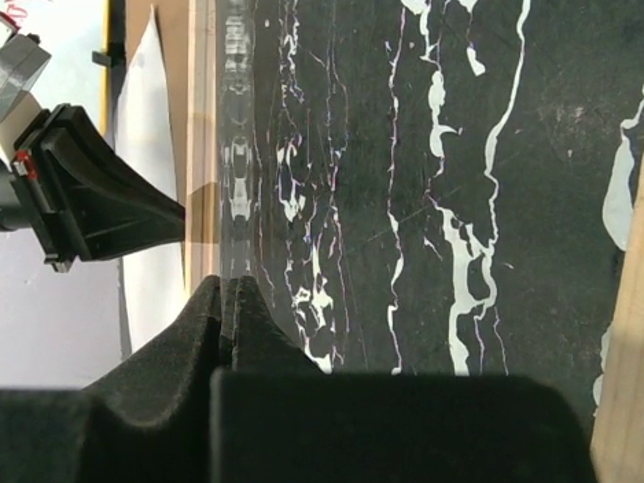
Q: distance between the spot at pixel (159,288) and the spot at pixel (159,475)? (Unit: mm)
about 555 mm

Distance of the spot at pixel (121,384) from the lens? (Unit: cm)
about 7.7 cm

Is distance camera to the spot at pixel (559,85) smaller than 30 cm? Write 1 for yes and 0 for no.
1

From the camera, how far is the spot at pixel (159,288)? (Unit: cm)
about 58.4 cm

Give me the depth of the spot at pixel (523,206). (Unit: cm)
about 17.5 cm

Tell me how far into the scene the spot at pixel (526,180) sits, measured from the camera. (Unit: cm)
about 17.3 cm

